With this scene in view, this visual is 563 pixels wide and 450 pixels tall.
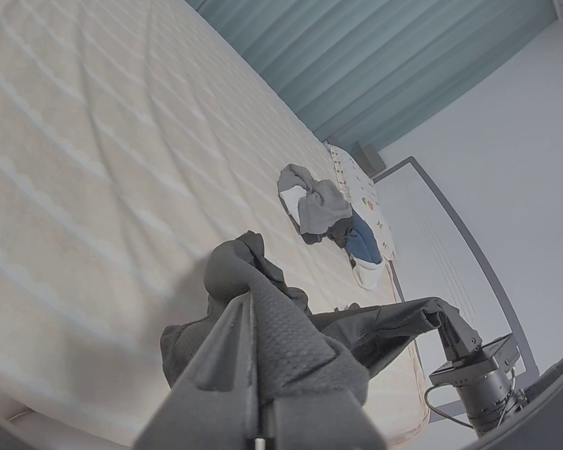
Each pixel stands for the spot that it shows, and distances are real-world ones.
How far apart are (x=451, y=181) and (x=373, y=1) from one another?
3.996ft

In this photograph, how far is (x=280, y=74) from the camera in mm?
1384

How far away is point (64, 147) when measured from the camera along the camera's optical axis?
200 millimetres

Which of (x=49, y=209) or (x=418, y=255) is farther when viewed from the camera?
(x=418, y=255)

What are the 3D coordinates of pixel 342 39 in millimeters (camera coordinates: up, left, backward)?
(1166, -427, -1211)

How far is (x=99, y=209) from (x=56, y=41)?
0.320 meters

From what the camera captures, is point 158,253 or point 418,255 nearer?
point 158,253

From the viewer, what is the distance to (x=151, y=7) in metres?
0.499

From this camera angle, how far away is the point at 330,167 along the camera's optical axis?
127.4 cm

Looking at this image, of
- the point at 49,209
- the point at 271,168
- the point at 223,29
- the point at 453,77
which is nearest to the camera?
the point at 49,209

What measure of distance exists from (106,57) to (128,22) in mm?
220

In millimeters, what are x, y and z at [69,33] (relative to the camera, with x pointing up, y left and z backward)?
(325, 377, -227)

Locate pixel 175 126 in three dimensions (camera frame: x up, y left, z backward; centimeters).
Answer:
(18.0, 19.9, -38.7)

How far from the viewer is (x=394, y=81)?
4.647 ft

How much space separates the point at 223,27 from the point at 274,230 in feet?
4.689

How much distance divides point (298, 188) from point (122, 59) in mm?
517

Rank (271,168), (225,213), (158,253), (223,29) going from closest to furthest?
(158,253)
(225,213)
(271,168)
(223,29)

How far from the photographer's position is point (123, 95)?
303 millimetres

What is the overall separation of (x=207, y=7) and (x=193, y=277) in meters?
1.610

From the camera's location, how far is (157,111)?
359mm

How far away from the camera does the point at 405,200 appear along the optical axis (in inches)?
54.76

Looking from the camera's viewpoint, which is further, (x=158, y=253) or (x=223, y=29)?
(x=223, y=29)

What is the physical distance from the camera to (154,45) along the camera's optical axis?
1.420 feet
